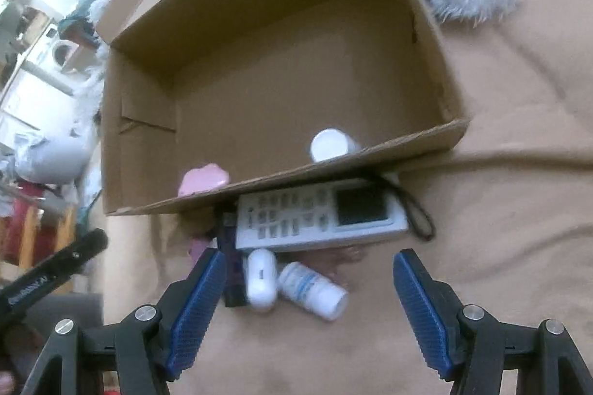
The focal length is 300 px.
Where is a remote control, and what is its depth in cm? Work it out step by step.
Location: (319, 214)
Endpoints: (235, 225), (403, 205)
Size in the image = √((403 − 235)² + (225 − 205)²) = 169 px
True size ≈ 12.3 cm
Depth = focal length × true size / size in the image = 300 × 12.3 / 169 = 21.8 cm
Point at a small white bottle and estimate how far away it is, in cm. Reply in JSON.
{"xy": [312, 289], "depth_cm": 19.4}
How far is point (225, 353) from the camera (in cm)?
22.0
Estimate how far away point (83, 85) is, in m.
0.405
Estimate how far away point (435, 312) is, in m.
0.069
